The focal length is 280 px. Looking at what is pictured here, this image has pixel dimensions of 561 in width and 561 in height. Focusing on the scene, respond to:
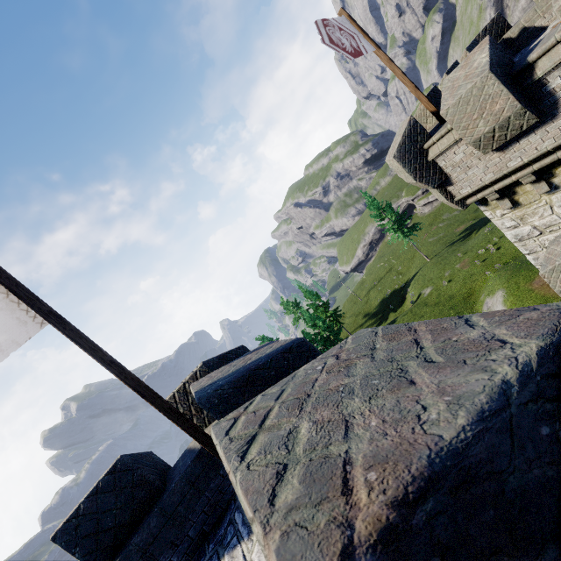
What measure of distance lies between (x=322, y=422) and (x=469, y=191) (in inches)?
422

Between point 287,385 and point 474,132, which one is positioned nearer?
point 287,385

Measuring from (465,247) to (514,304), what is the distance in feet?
63.3

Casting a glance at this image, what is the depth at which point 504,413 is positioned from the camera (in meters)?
0.72

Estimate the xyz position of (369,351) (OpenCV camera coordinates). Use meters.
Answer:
(0.50, 0.40, 1.57)

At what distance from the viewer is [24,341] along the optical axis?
4.09 m

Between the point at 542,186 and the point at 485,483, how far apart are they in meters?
11.0

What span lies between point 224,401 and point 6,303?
382cm

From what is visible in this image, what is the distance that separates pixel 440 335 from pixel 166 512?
5.46 m

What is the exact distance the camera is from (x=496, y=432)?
0.69 m

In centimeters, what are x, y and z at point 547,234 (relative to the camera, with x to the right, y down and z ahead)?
(880, -152, 925)

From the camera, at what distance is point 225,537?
14.2 ft

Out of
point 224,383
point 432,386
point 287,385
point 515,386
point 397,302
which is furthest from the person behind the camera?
point 397,302

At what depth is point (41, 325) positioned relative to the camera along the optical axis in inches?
166

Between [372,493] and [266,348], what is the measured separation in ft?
10.5

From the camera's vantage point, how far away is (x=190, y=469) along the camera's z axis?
190 inches

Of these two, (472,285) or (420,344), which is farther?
(472,285)

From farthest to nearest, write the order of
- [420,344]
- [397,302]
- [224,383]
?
[397,302] → [224,383] → [420,344]

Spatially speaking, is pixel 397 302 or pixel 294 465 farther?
pixel 397 302

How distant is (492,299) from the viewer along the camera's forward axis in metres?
24.7

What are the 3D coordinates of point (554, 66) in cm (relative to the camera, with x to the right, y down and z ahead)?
(605, -474, 620)

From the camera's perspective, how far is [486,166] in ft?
27.7

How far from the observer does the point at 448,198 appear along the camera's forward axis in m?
9.73
